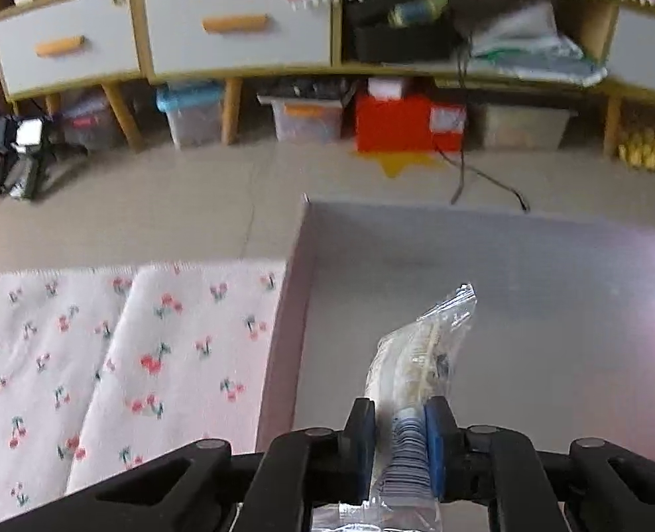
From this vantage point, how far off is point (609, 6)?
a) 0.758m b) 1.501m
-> a)
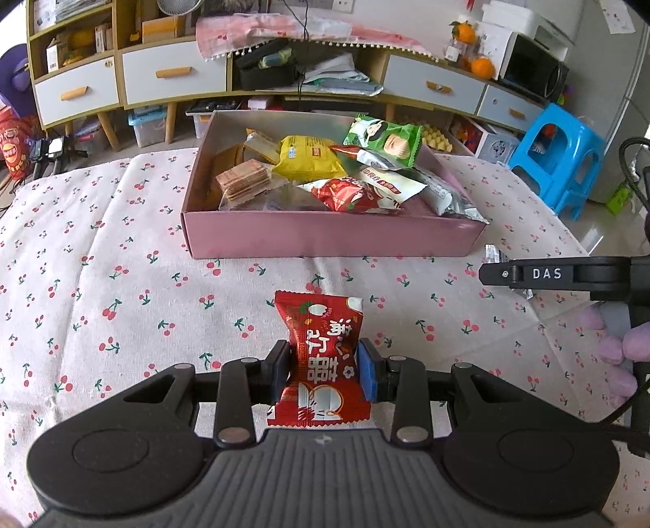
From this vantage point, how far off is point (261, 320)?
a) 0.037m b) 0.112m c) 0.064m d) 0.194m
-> d)
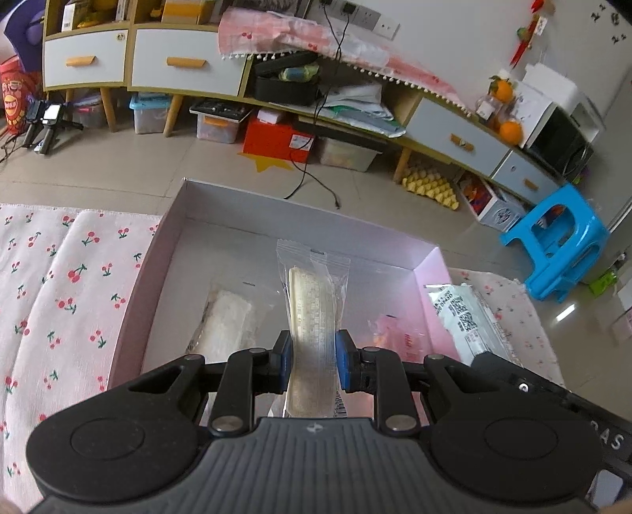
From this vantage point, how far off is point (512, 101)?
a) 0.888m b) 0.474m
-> a)
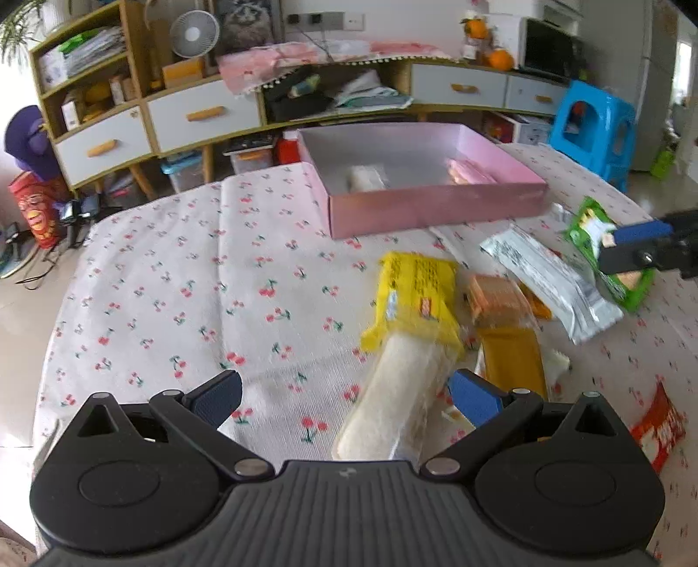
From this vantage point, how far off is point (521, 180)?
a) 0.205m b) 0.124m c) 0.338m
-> c)
